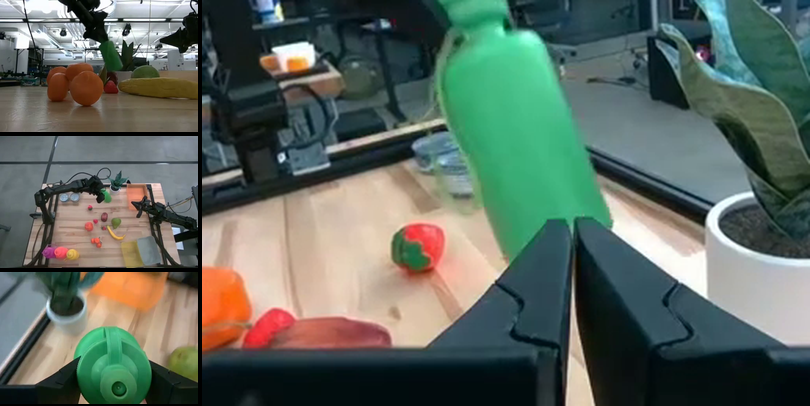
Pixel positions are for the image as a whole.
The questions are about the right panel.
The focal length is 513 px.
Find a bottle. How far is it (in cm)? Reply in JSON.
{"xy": [509, 138], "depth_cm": 29.3}
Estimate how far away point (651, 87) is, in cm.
394.0
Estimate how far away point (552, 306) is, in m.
0.068
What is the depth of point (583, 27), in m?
5.491
